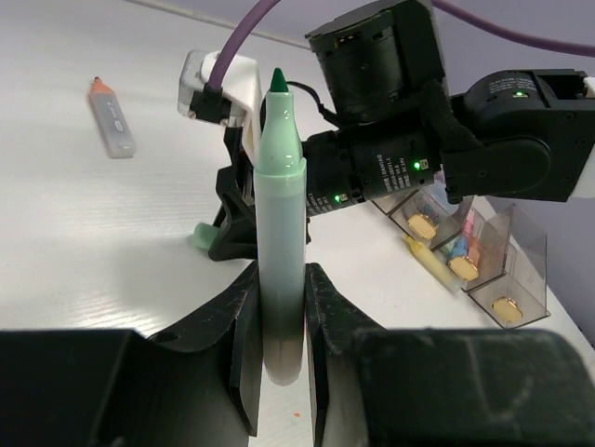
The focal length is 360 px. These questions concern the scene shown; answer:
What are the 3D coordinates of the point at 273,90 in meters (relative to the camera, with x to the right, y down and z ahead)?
(-0.007, -0.035, 0.092)

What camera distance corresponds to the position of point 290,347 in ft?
0.135

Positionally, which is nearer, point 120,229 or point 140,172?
point 120,229

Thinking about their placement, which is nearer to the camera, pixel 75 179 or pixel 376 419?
pixel 376 419

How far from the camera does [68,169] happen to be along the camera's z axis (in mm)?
311

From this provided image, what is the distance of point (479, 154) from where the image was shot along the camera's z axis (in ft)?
0.652

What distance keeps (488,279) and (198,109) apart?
17.28 inches

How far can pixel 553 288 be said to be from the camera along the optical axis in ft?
2.293

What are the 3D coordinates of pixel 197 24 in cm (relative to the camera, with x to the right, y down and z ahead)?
(-15.5, -30.8, 54.5)

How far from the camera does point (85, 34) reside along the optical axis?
0.411m

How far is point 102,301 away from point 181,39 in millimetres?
393

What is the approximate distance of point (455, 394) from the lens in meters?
0.031

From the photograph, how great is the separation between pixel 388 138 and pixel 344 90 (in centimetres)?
4.2

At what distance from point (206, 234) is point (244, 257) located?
0.042m

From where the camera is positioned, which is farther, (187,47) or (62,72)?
(187,47)

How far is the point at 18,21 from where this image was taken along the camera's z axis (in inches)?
14.70

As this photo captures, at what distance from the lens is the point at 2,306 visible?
0.775ft

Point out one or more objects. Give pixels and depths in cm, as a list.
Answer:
- yellow pen [432, 265]: 49.4 cm
- tray [521, 270]: 51.5 cm
- pale green pen [281, 177]: 9.2 cm
- orange-capped pen [112, 116]: 35.0 cm
